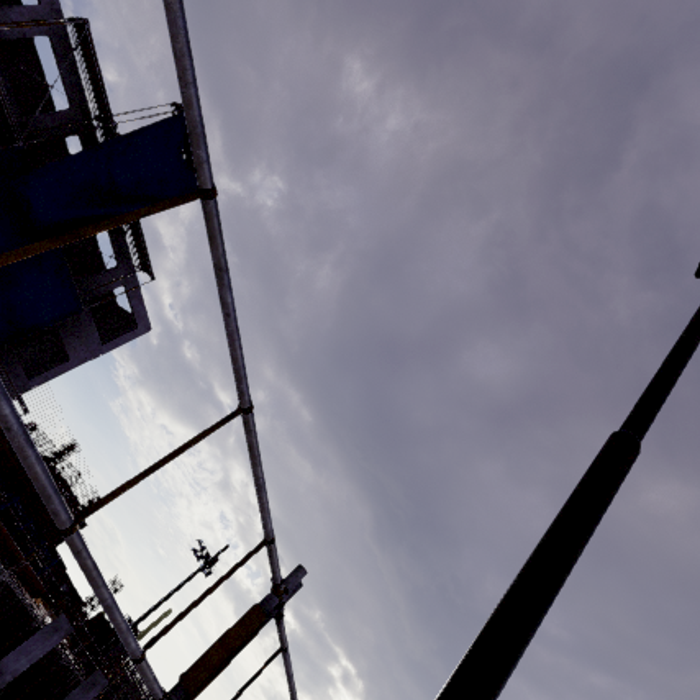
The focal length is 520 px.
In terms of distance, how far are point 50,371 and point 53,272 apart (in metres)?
6.33

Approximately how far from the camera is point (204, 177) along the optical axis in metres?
1.06

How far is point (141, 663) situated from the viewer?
1.55 metres

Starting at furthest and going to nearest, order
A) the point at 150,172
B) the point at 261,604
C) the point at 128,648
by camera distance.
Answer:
the point at 150,172
the point at 261,604
the point at 128,648

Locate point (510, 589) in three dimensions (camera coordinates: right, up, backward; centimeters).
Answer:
(134, -200, -449)

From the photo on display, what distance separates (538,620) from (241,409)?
3.93 m

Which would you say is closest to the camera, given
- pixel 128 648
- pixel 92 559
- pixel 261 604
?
pixel 92 559

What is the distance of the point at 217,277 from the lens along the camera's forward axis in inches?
47.5

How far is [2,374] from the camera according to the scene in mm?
25657

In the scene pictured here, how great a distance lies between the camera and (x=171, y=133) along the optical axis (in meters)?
25.1

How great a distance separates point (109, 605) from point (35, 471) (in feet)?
1.68

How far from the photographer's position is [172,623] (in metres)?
1.61

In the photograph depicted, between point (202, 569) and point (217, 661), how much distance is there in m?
41.0

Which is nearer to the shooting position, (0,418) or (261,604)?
(0,418)

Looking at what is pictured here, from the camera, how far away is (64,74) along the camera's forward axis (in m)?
22.4

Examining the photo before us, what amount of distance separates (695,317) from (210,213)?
847cm

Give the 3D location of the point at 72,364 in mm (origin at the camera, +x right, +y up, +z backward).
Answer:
(-15037, -715, -28395)

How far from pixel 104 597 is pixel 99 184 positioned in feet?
85.3

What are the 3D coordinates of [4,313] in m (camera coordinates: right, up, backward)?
(-15.23, 1.65, -22.98)

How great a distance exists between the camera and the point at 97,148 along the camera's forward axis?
22722 millimetres

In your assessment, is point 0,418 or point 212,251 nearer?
point 0,418

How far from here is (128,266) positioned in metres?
28.5
